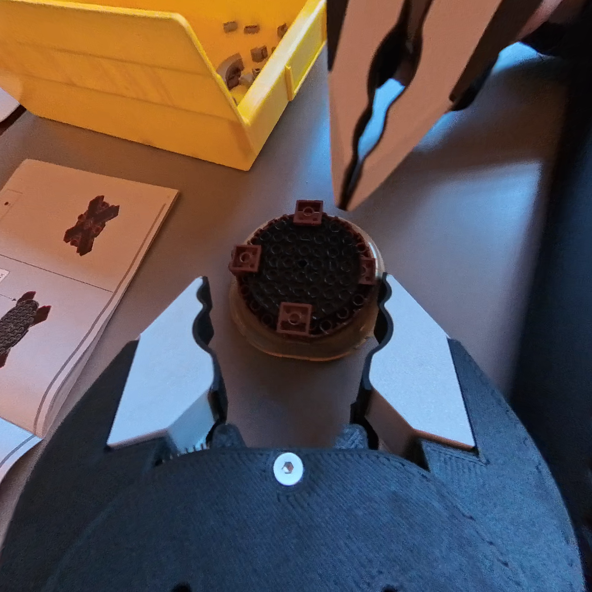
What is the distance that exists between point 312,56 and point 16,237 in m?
0.29

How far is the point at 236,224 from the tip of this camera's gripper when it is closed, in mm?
77

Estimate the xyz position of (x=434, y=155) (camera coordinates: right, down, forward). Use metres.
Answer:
(0.110, -0.112, 0.198)

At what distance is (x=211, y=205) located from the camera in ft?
0.67

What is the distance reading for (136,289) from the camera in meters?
0.19

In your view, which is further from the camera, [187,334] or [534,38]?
[534,38]

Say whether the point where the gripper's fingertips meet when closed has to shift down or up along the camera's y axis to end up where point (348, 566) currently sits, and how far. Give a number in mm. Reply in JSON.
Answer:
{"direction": "down", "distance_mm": 57}

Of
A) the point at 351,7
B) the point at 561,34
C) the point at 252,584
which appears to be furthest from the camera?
the point at 561,34

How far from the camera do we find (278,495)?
0.152 ft

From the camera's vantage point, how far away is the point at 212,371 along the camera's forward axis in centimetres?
7.6

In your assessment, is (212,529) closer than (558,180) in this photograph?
Yes

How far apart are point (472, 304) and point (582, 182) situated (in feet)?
0.34

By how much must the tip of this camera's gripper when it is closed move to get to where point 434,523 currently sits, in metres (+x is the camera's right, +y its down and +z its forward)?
(0.025, 0.054, -0.110)

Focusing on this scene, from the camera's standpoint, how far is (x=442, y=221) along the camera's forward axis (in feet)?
0.59

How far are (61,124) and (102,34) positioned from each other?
0.613 feet

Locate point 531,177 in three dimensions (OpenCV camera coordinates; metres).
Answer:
(0.173, -0.087, 0.182)

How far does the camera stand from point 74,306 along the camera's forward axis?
0.18 meters

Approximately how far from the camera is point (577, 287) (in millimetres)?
135

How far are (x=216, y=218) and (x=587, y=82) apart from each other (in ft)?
0.98

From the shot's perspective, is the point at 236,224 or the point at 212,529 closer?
the point at 212,529

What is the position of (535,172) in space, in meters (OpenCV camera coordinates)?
(0.176, -0.091, 0.183)

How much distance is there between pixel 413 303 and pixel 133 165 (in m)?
0.27

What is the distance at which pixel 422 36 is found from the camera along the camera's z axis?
0.11 m

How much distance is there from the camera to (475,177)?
0.614 ft

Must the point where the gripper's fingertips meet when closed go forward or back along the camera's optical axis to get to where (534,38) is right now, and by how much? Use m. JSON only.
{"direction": "forward", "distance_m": 0.047}

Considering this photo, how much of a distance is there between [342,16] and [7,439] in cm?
30.0

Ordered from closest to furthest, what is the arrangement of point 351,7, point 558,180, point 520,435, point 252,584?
1. point 252,584
2. point 520,435
3. point 351,7
4. point 558,180
